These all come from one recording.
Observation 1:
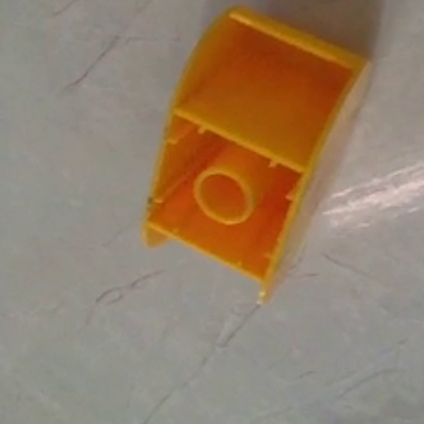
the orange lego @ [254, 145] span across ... 0.032 metres.
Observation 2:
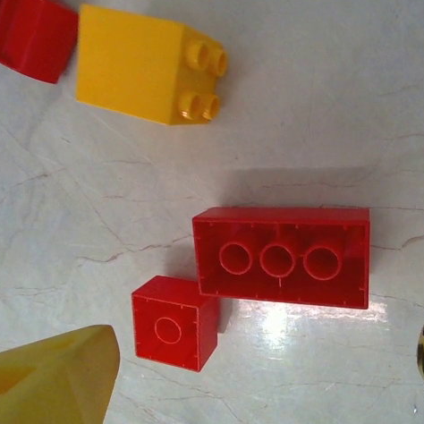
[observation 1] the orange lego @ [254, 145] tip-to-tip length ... 0.052 metres.
